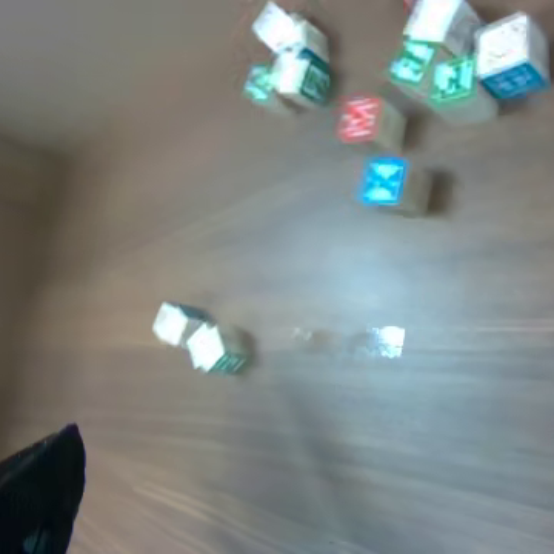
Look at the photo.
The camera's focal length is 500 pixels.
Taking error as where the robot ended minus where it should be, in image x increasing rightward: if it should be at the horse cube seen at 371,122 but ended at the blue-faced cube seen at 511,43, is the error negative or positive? Positive
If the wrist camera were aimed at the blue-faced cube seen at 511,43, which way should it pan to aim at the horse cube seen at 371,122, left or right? Left
